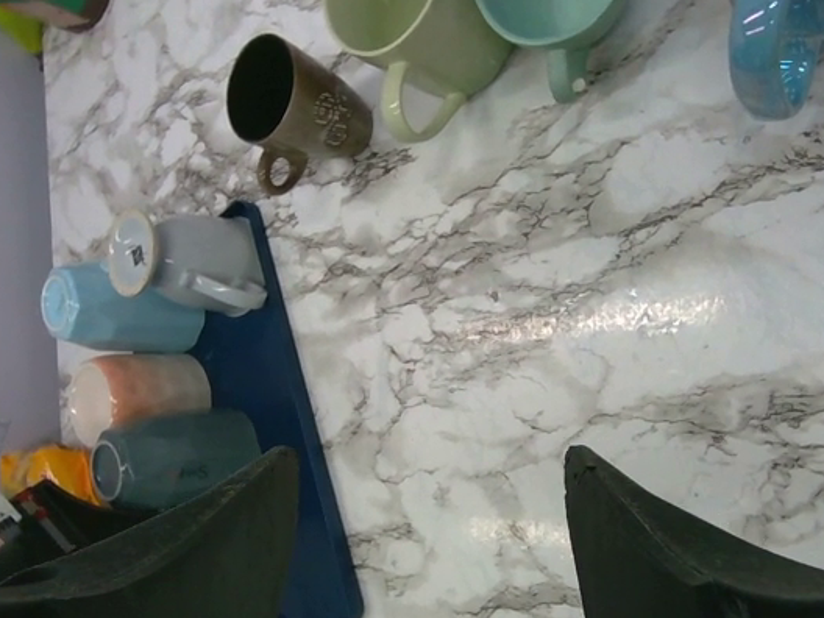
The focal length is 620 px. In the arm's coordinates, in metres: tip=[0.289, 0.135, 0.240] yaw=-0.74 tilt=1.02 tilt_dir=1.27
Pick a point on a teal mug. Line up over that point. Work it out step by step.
Teal mug: pixel (567, 42)
Where the gripper would land: (679, 414)
Gap right in the image ≈ -0.034 m
Gap up in the image ≈ 0.188 m
Image right, in the arm's axes = (cos(yaw), sin(yaw)) = (cos(-0.74), sin(-0.74)) = (0.738, -0.674)
Image up, in the arm's axes = (-sin(yaw), cos(yaw)) = (0.674, 0.738)
Move = gap right · image right + gap up · image up = -0.034 · (0.738, -0.674) + 0.188 · (0.674, 0.738) = (0.102, 0.162) m
Target = tip + move = (0.289, 0.135) + (0.102, 0.162) = (0.391, 0.297) m
Length of the move = √(0.102² + 0.162²) = 0.191 m
Lined up to begin with (within 0.02 m)? 0.191 ≥ 0.02, so no
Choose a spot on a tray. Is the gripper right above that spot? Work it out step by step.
Tray: pixel (248, 355)
Where the gripper would land: (679, 414)
Gap right in the image ≈ -0.361 m
Gap up in the image ≈ 0.047 m
Image right, in the arm's axes = (cos(yaw), sin(yaw)) = (cos(-0.74), sin(-0.74)) = (0.738, -0.674)
Image up, in the arm's axes = (-sin(yaw), cos(yaw)) = (0.674, 0.738)
Move = gap right · image right + gap up · image up = -0.361 · (0.738, -0.674) + 0.047 · (0.674, 0.738) = (-0.235, 0.278) m
Target = tip + move = (0.289, 0.135) + (-0.235, 0.278) = (0.054, 0.413) m
Length of the move = √((-0.235)² + 0.278²) = 0.364 m
Lined up (within 0.02 m)? 0.364 ≥ 0.02, so no
